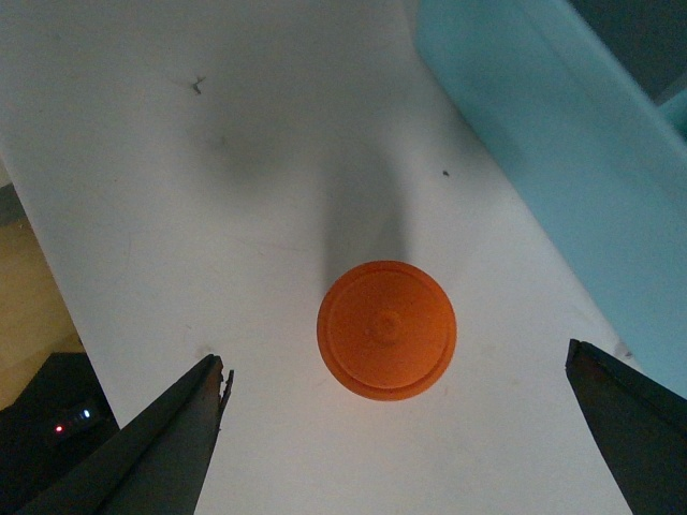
1. depth from camera for the orange cylinder near <386, 329>
No need to be exact. Answer in a sentence.
The estimated depth of the orange cylinder near <386, 329> from the camera is 5 inches.
